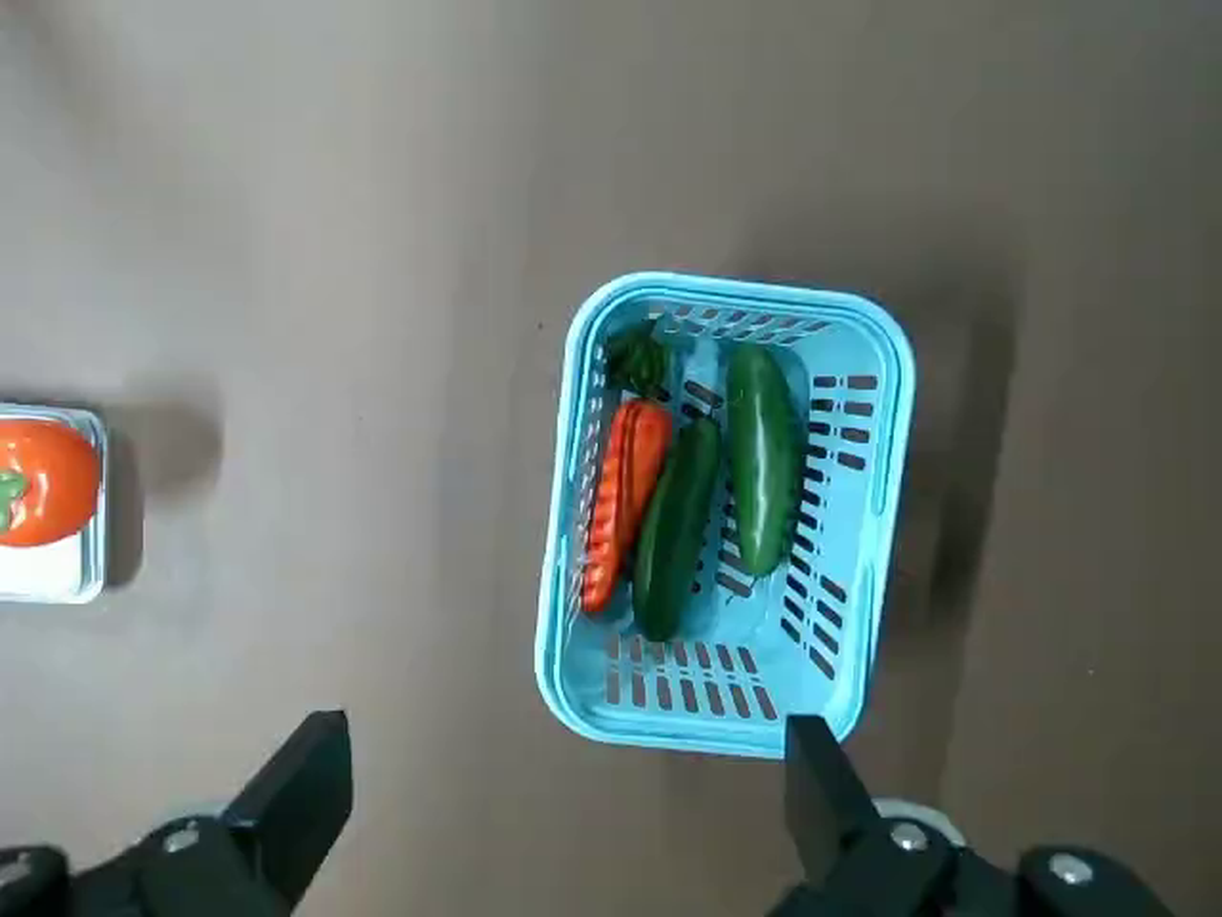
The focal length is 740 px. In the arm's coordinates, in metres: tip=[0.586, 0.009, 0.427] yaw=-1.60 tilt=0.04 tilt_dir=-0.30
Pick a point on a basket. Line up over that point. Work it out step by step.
Basket: at (726, 507)
Going straight down, the gripper lands at: (598, 493)
Error right in the picture ≈ 0.100 m
Error up in the picture ≈ -0.016 m
Picture right, in the arm's axes = (cos(yaw), sin(yaw)) = (cos(-1.60), sin(-1.60)) = (-0.029, -1.000)
Picture up, in the arm's axes = (-sin(yaw), cos(yaw)) = (1.000, -0.029)
Move = error right × picture right + error up × picture up = 0.100 × (-0.029, -1.000) + (-0.016) × (1.000, -0.029) = (-0.019, -0.100) m
Target = tip + move = (0.586, 0.009) + (-0.019, -0.100) = (0.567, -0.091) m
Distance to move = √((-0.019)² + (-0.100)²) = 0.102 m
Lined up before moving (within 0.02 m)? 0.102 ≥ 0.02, so no
